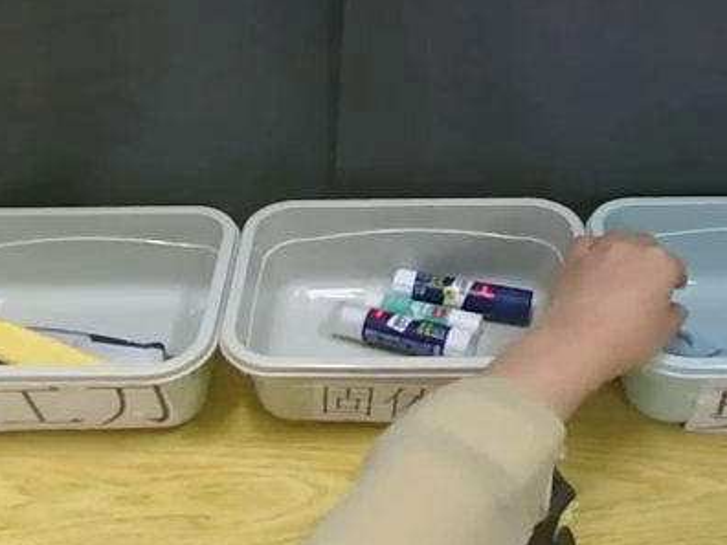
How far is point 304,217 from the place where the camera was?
61.3 centimetres

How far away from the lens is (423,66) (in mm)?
525

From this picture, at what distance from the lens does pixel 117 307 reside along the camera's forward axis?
637 millimetres

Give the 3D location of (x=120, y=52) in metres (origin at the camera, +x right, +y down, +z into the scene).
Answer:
(-0.146, -0.148, 0.529)

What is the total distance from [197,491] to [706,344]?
0.334 metres

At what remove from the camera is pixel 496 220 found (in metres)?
0.600

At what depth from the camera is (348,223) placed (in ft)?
2.050

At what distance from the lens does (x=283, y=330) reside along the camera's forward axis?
62.7cm

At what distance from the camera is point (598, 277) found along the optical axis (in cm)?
46.0

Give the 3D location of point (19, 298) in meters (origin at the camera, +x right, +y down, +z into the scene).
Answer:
(-0.242, 0.019, 0.642)

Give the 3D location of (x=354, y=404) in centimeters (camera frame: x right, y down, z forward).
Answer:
(-0.5, 8.4, 53.4)

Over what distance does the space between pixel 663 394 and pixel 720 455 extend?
0.176ft

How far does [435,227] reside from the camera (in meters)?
0.620

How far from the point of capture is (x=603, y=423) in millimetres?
556
